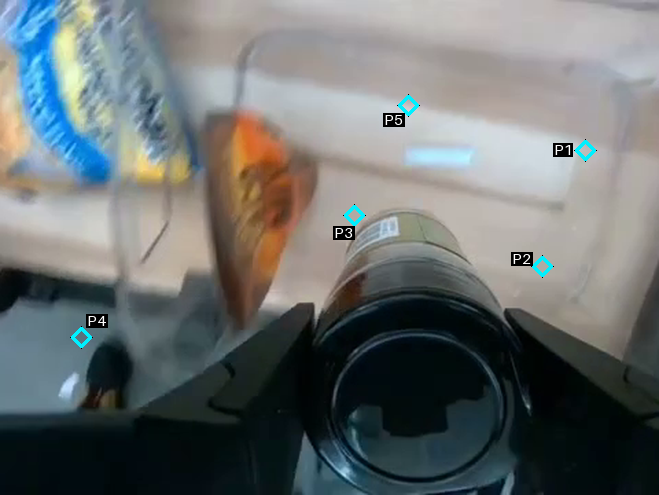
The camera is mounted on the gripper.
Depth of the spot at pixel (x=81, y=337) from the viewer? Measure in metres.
0.314
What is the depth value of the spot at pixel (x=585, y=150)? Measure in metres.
0.254
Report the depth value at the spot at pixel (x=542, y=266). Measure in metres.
0.275
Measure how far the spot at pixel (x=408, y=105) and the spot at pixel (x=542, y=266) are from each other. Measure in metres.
0.132
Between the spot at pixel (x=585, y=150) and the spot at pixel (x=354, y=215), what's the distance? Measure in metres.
0.144
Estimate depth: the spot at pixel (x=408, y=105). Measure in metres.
0.257
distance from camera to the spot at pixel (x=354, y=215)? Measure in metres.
0.277
